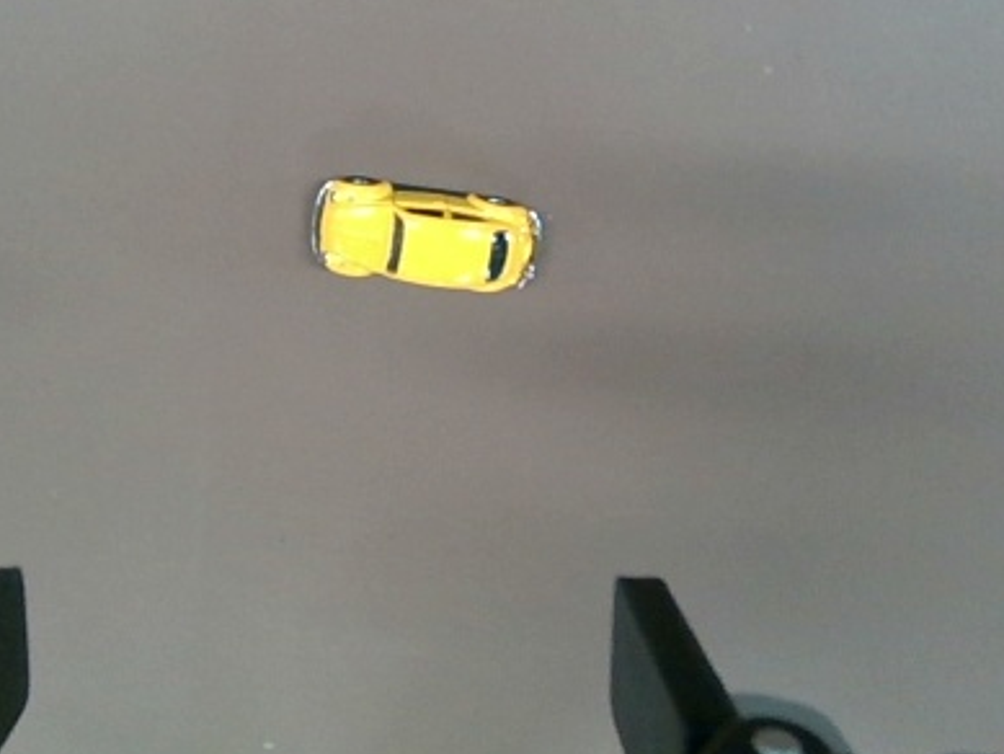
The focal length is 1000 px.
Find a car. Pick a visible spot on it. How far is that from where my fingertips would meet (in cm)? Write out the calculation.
Where the fingertips would meet: pixel (327, 597), depth ≈ 16.4 cm
Car: pixel (429, 238), depth ≈ 47.4 cm
Ahead = object depth − fingertip depth = 47.4 − 16.4 = 31.0 cm
Right of the fingertips ≈ 2.8 cm
Down from the fingertips ≈ -5.7 cm
Distance = √(ahead² + right² + down²) = √(31.0² + 2.8² + (-5.7)²) = 31.6 cm
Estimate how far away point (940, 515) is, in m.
0.550
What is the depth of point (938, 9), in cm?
47.8
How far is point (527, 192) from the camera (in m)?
0.502
